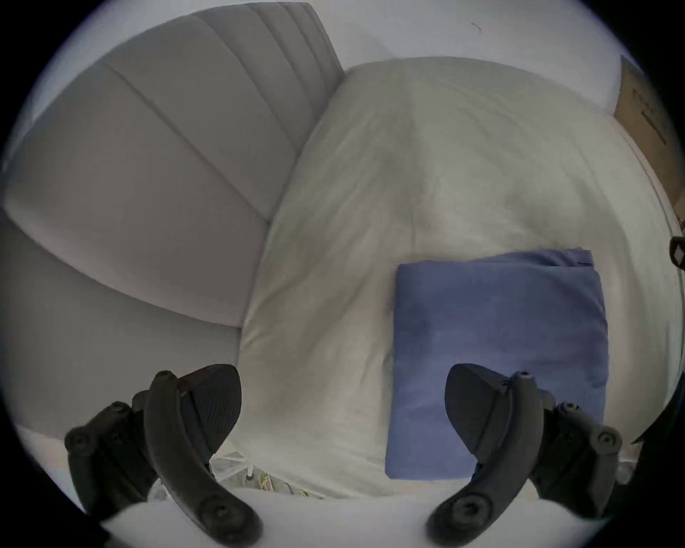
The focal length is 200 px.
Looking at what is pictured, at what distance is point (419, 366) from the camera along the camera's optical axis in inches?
6.08

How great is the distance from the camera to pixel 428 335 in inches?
6.34

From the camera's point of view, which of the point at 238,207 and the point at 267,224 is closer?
the point at 238,207

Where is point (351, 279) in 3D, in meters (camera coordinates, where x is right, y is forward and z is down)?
(0.009, 0.221, 0.005)

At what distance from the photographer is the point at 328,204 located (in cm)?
27.1

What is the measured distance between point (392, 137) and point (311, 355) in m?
0.343

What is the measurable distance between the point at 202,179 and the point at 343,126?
1.027ft

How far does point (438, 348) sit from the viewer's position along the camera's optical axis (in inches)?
6.08

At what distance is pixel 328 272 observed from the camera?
0.769ft

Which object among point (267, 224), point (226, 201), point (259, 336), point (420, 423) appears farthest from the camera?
point (267, 224)

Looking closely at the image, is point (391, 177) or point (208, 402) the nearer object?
point (208, 402)

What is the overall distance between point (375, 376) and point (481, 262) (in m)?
0.153

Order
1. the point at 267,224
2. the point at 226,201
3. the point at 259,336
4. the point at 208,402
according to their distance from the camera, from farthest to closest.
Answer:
the point at 267,224 > the point at 259,336 > the point at 226,201 > the point at 208,402

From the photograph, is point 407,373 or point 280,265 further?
point 280,265

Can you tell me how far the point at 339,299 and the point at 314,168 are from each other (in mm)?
235

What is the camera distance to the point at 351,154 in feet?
0.973

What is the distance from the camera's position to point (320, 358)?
205 millimetres

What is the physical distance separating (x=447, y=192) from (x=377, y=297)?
0.505 ft

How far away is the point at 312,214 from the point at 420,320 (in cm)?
19.9

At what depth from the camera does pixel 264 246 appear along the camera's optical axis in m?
0.270

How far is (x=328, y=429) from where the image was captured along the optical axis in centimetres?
17.3

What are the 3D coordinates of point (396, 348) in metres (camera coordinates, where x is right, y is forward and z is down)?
(0.047, 0.168, 0.065)

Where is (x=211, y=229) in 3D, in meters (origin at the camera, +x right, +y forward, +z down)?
(-0.136, 0.180, -0.047)
